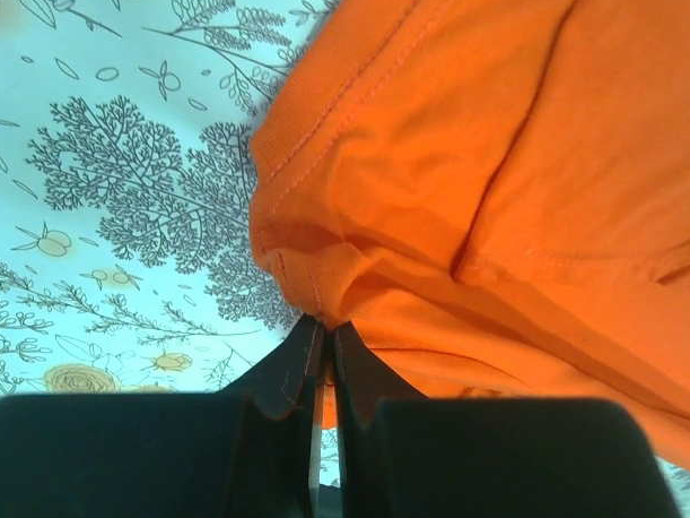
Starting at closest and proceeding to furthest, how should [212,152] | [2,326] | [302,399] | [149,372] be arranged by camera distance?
1. [302,399]
2. [212,152]
3. [2,326]
4. [149,372]

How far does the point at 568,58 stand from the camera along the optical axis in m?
0.157

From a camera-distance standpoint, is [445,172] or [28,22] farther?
[445,172]

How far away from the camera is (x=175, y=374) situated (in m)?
0.253

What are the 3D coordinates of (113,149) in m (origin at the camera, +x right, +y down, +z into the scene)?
(-0.085, -0.040, 0.159)

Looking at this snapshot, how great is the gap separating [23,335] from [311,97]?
0.621ft

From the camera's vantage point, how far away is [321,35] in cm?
14.2

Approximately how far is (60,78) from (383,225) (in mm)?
125

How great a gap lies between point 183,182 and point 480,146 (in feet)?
0.384

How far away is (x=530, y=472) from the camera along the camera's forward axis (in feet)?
0.098

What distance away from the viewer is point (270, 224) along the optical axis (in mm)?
163

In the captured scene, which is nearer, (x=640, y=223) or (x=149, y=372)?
(x=640, y=223)

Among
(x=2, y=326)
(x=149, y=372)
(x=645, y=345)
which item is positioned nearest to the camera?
(x=2, y=326)

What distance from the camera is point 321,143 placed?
15.3 centimetres

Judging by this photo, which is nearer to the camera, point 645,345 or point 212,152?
point 212,152

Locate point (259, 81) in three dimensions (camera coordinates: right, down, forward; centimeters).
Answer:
(-2.9, -6.0, 15.0)

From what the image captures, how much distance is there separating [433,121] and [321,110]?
42 millimetres

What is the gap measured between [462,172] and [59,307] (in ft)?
0.639

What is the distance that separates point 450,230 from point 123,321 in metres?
0.165

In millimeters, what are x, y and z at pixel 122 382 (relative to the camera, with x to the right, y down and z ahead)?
(-129, 72, 251)

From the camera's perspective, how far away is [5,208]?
6.61 inches

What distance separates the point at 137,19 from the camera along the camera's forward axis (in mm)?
132

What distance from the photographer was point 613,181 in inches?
7.63
